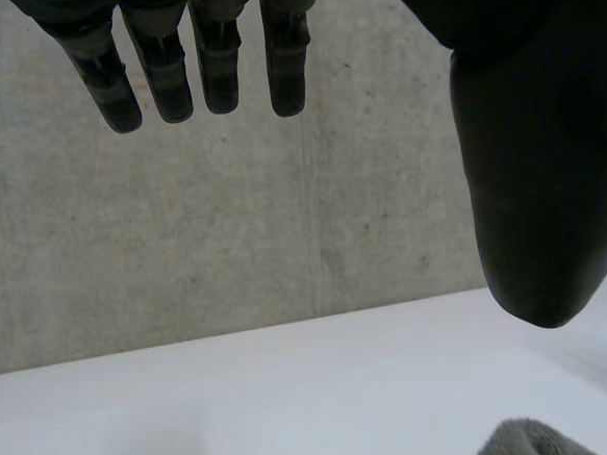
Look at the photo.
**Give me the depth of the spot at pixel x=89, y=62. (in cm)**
about 11.2 centimetres

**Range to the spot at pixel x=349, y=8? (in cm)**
about 66.5 centimetres

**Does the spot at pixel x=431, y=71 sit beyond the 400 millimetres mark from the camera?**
yes

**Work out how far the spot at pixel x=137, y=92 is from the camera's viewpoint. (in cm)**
about 59.7 centimetres

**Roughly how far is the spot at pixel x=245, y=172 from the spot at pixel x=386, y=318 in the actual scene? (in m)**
about 0.345 metres

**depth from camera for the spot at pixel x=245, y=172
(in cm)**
about 65.8 centimetres

